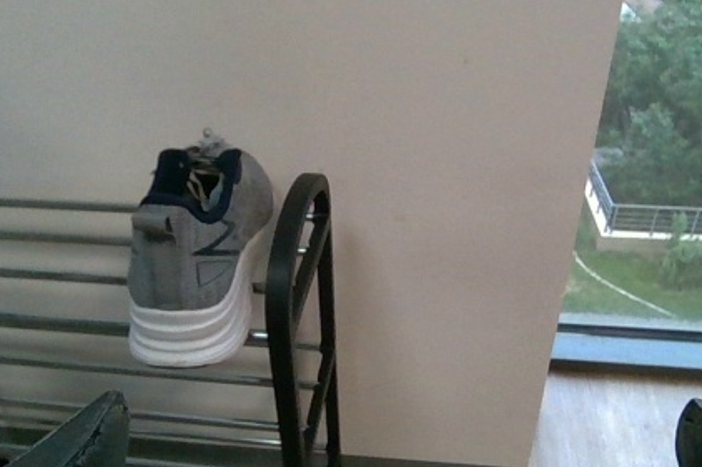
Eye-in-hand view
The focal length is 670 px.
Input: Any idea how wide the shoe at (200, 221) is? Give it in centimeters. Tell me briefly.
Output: The width across the shoe at (200, 221) works out to 9.8 cm.
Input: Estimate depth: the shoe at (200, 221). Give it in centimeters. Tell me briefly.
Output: The range from the camera to the shoe at (200, 221) is 46.9 cm.
